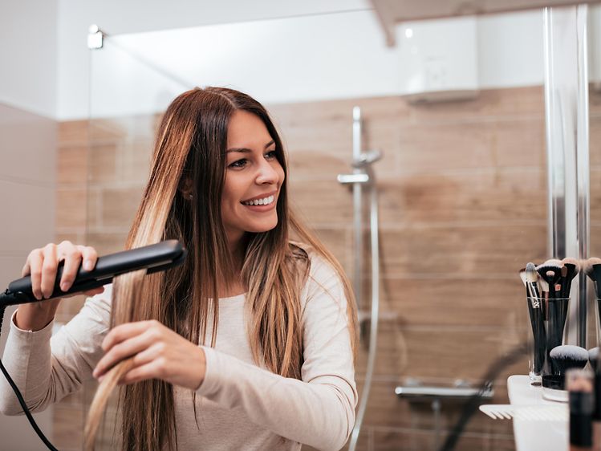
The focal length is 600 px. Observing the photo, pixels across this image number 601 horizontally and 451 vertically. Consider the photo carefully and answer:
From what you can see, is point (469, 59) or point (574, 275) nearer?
point (574, 275)

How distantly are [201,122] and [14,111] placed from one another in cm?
93

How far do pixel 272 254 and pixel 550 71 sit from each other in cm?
61

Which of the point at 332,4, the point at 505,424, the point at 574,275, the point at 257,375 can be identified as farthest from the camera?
the point at 332,4

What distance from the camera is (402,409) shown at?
1.45 m

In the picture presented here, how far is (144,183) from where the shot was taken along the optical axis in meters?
1.56

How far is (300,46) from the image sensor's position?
4.91 ft

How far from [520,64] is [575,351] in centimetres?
79

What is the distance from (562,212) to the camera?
108cm

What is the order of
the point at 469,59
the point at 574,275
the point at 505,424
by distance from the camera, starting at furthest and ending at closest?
1. the point at 469,59
2. the point at 505,424
3. the point at 574,275

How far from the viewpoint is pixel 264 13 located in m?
1.74

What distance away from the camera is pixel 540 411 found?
0.65 m

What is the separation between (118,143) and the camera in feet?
5.28

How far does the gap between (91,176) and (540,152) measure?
3.68 ft

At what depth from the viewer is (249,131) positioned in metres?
1.03

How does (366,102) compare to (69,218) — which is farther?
(69,218)

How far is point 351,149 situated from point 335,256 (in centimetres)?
27

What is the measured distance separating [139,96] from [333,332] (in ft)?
3.12

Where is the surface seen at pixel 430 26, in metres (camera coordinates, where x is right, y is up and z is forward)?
(0.29, 0.45, 1.36)

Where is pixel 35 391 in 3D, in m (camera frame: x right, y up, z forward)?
(-0.41, -0.26, 0.93)

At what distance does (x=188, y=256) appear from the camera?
105cm

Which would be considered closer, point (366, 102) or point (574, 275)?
point (574, 275)

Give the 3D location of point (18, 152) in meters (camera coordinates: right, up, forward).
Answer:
(-0.79, 0.20, 1.68)
